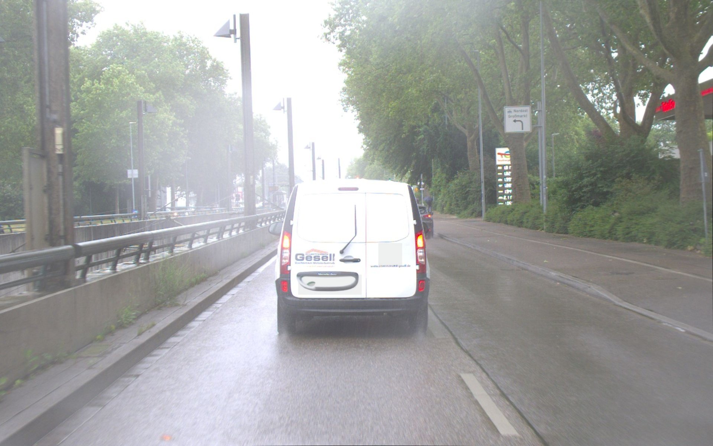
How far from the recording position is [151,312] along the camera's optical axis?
15.8 m

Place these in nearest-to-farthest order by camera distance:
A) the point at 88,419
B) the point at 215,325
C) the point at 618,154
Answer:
the point at 88,419 → the point at 215,325 → the point at 618,154

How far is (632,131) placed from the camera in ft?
182

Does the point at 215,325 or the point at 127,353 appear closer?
the point at 127,353

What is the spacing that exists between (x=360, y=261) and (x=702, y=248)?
62.6 feet

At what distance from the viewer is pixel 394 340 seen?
45.1ft

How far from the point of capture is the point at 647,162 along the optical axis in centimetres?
4534

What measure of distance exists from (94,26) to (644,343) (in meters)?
57.3

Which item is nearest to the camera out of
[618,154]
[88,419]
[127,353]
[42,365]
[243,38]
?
[88,419]

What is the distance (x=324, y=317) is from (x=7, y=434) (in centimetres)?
605

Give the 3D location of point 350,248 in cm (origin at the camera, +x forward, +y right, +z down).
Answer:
(1364, -4, 31)

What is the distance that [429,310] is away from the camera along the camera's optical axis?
13616mm

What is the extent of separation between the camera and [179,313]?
1631 centimetres

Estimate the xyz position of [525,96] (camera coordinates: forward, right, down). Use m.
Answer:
(70.65, 9.51, -6.71)

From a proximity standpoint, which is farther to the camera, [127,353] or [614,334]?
[614,334]

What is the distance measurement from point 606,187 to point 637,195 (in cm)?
341

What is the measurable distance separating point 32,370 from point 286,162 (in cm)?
442

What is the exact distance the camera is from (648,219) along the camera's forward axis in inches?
1404

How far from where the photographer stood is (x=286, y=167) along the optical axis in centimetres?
1357

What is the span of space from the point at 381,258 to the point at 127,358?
10.3 ft

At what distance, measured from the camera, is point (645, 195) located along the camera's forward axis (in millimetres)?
41191

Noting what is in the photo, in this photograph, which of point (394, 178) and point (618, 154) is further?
point (618, 154)

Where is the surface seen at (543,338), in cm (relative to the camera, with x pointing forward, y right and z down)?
(1359, 202, 127)
